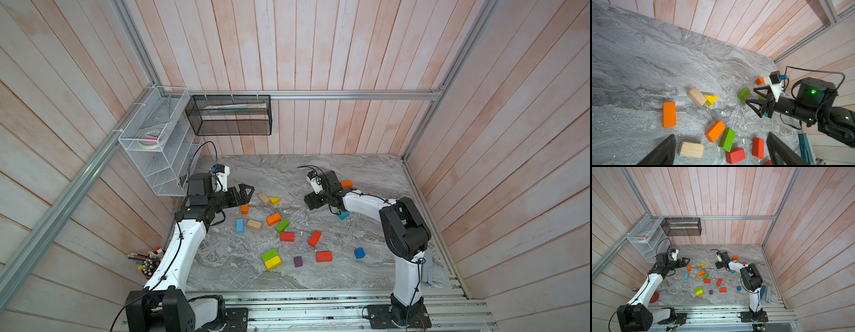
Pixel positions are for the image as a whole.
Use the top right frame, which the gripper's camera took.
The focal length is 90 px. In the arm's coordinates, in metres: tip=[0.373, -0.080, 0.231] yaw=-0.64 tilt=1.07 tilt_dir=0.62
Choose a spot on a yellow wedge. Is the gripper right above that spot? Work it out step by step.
Yellow wedge: at (710, 99)
Going straight down, the gripper lands at: (684, 139)
Error right in the image ~ 0.061 m
Error up in the image ~ 0.111 m
Image right, in the arm's axes = (cos(yaw), sin(yaw)) = (cos(-0.64), sin(-0.64)) = (0.802, -0.597)
Image up, in the arm's axes = (-sin(yaw), cos(yaw)) = (0.597, 0.802)
Move = error right * image right + error up * image up = 0.061 * (0.802, -0.597) + 0.111 * (0.597, 0.802) = (0.115, 0.053) m
Target = tip + move = (0.373, -0.080) + (0.115, 0.053) = (0.488, -0.027) m
Length of the move = sqrt(0.115**2 + 0.053**2) = 0.127 m
Lined up (within 0.02 m)? 0.127 >= 0.02, so no
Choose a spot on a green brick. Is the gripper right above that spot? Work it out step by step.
Green brick: at (744, 93)
Going straight down, the gripper lands at: (684, 139)
Error right in the image ~ 0.214 m
Error up in the image ~ 0.165 m
Image right, in the arm's axes = (cos(yaw), sin(yaw)) = (cos(-0.64), sin(-0.64)) = (0.802, -0.597)
Image up, in the arm's axes = (-sin(yaw), cos(yaw)) = (0.597, 0.802)
Move = error right * image right + error up * image up = 0.214 * (0.802, -0.597) + 0.165 * (0.597, 0.802) = (0.270, 0.005) m
Target = tip + move = (0.373, -0.080) + (0.270, 0.005) = (0.643, -0.075) m
Length of the move = sqrt(0.270**2 + 0.005**2) = 0.270 m
Lined up (within 0.02 m)? 0.270 >= 0.02, so no
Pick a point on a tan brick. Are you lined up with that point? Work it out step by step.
Tan brick: at (697, 96)
Going straight down, the gripper lands at: (684, 139)
Error right in the image ~ 0.013 m
Error up in the image ~ 0.113 m
Image right, in the arm's axes = (cos(yaw), sin(yaw)) = (cos(-0.64), sin(-0.64)) = (0.802, -0.597)
Image up, in the arm's axes = (-sin(yaw), cos(yaw)) = (0.597, 0.802)
Move = error right * image right + error up * image up = 0.013 * (0.802, -0.597) + 0.113 * (0.597, 0.802) = (0.078, 0.083) m
Target = tip + move = (0.373, -0.080) + (0.078, 0.083) = (0.451, 0.003) m
Length of the move = sqrt(0.078**2 + 0.083**2) = 0.114 m
Lined up (within 0.02 m)? 0.114 >= 0.02, so no
